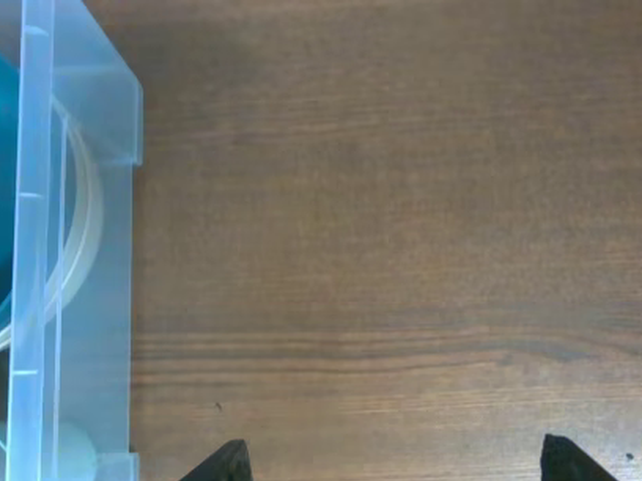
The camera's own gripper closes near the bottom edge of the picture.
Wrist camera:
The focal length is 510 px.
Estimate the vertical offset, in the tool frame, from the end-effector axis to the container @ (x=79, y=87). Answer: Up: 5.2 centimeters.
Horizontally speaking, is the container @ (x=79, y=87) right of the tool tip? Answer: No.
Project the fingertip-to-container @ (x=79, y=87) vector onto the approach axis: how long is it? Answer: 23.4 centimeters.
